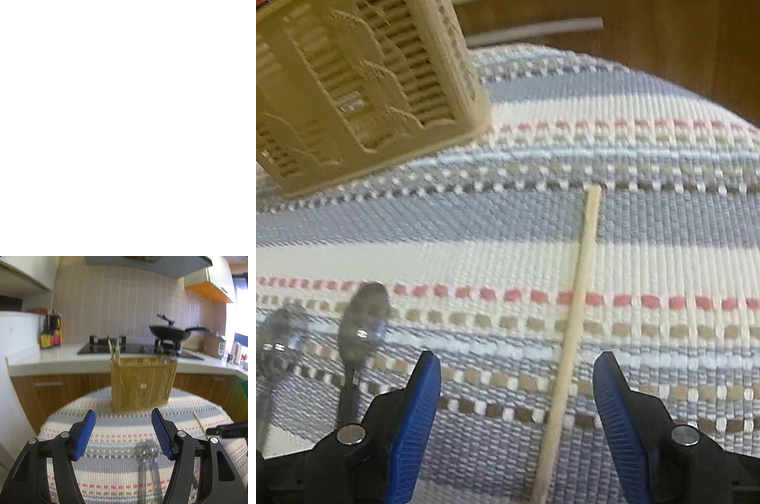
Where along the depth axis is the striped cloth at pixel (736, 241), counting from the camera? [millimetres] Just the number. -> 165
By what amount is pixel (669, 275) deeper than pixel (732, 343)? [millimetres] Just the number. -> 26
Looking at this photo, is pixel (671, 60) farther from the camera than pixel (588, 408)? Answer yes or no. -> yes
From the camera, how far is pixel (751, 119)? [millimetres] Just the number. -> 376
